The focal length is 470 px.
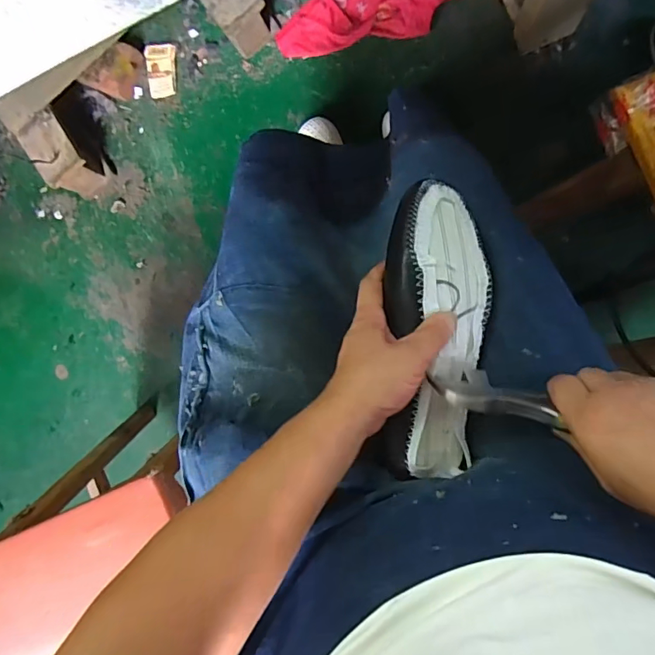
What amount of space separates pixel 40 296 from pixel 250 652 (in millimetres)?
1033

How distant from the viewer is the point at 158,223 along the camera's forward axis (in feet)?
3.51

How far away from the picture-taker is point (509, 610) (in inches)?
9.06

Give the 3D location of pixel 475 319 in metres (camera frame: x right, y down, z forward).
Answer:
(0.123, -0.007, 0.392)

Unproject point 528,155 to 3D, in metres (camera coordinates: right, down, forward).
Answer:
(0.373, -0.319, 0.871)

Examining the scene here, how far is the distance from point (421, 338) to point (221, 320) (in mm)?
213

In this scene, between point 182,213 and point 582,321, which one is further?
point 182,213

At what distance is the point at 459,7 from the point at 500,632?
41.06 inches

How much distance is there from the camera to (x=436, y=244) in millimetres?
383

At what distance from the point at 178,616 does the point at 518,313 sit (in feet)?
1.08

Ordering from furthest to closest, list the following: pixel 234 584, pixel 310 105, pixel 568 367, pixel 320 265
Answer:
pixel 310 105
pixel 320 265
pixel 568 367
pixel 234 584

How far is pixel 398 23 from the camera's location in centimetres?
93.3

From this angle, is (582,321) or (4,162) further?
(4,162)

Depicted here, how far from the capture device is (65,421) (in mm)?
1144

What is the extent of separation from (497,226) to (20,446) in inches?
48.30

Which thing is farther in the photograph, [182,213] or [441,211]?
[182,213]

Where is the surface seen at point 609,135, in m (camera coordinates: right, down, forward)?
(0.293, -0.200, 0.488)

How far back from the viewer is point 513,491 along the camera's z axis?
31.2 cm

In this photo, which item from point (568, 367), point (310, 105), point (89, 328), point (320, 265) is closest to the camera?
point (568, 367)

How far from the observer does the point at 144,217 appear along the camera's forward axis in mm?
1073

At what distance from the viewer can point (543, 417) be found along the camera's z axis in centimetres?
33.7

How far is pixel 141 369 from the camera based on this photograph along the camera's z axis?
3.549ft

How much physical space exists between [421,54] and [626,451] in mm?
928
